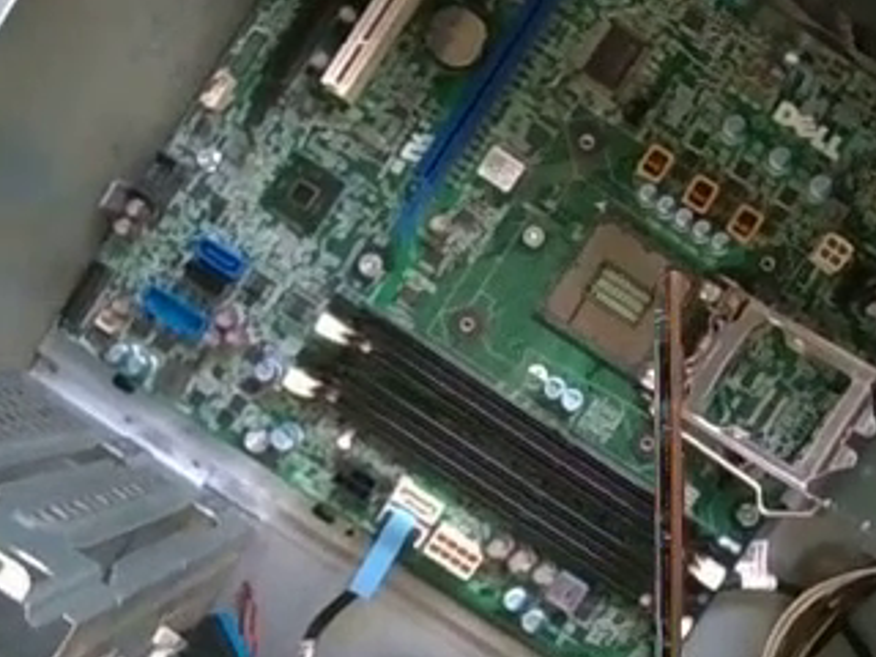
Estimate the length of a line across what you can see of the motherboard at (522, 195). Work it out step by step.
True size ≈ 24.9 cm
Endpoints: (256, 9), (863, 435)
Apparent size = sqrt((863 - 256)^2 + (435 - 9)^2) = 742 px
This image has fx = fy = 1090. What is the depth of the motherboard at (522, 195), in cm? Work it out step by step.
Depth = focal length * true size / apparent size = 1090 * 24.9 / 742 = 36.6 cm
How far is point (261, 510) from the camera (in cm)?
38.8
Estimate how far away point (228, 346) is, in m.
0.373
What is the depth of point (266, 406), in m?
0.374
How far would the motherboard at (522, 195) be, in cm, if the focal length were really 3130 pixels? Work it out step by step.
Depth = focal length * true size / apparent size = 3130 * 24.9 / 742 = 105.0 cm
